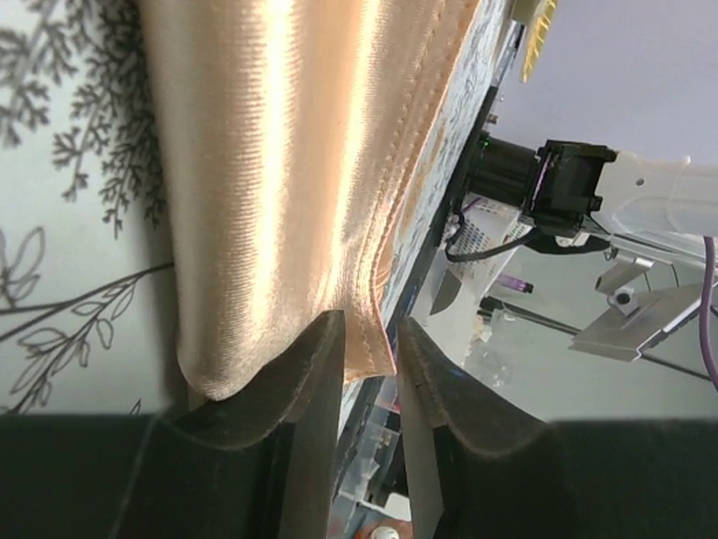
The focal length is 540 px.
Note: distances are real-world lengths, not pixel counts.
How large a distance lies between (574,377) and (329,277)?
307.8 cm

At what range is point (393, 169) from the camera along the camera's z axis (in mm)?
146

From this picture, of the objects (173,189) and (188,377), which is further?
(188,377)

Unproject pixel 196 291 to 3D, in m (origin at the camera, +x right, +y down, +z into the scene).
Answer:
(-0.022, 0.003, 0.075)

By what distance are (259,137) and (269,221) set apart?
15mm

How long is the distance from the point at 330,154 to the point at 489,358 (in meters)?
3.043

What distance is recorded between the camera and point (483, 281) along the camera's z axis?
3.864 feet

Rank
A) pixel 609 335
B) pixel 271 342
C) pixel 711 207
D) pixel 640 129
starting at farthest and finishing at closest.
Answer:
pixel 609 335
pixel 640 129
pixel 711 207
pixel 271 342

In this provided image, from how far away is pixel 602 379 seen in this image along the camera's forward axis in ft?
9.499

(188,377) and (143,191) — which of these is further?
(188,377)

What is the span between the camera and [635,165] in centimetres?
45.7

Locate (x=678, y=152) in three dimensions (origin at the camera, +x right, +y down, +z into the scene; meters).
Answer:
(0.446, -0.162, 0.730)

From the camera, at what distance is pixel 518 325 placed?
3113 millimetres

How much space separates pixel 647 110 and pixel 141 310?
79.4cm

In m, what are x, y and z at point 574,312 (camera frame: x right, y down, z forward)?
(1.281, 0.251, 3.155)

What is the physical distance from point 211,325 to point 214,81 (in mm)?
37

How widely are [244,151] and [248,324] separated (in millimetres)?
33

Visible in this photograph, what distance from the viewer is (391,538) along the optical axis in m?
0.944

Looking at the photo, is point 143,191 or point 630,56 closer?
point 143,191

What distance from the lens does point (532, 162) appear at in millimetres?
523

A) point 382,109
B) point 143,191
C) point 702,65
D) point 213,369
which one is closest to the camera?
point 143,191

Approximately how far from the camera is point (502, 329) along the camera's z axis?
10.197 feet

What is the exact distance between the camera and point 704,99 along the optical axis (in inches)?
26.24
